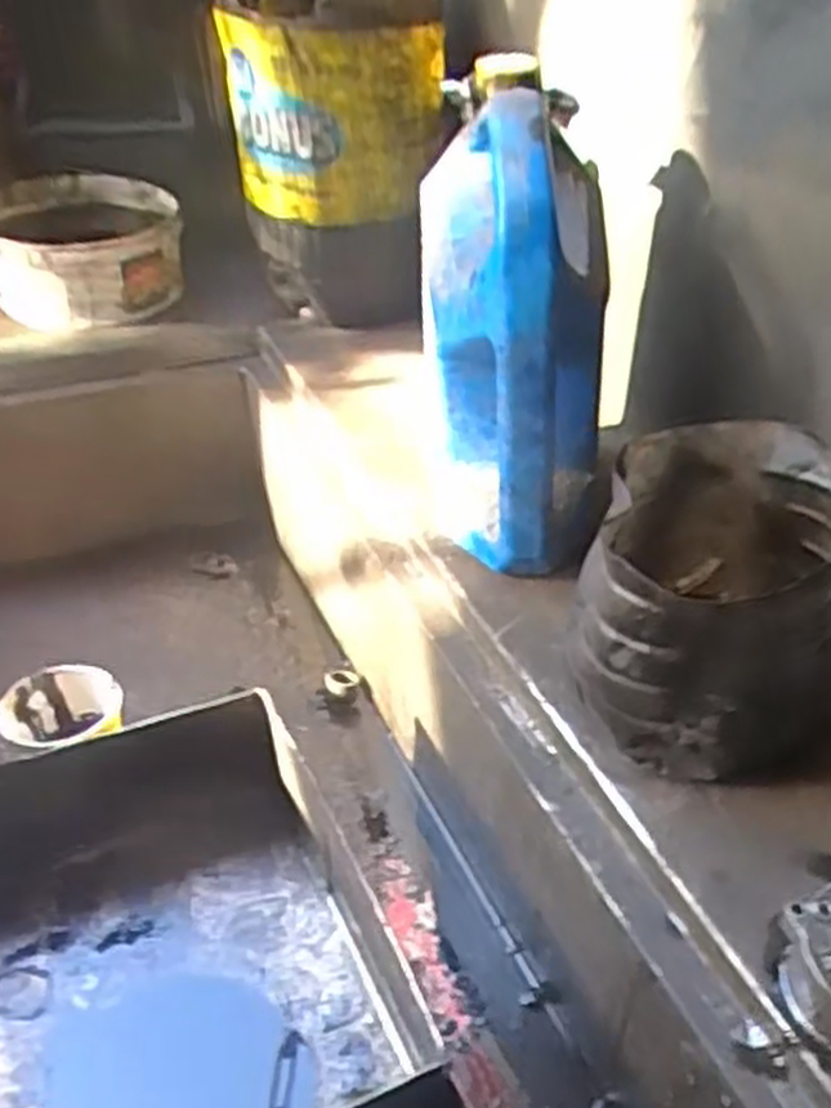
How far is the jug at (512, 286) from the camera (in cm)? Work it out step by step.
Opposite edges: (512, 54), (512, 574)
Physical size ~ 34.9 cm
Size in the image = 574 - 54 = 520 px
Focal length ~ 1000 px
Depth = focal length * physical size / size in the image = 1000 * 34.9 / 520 = 67.1 cm
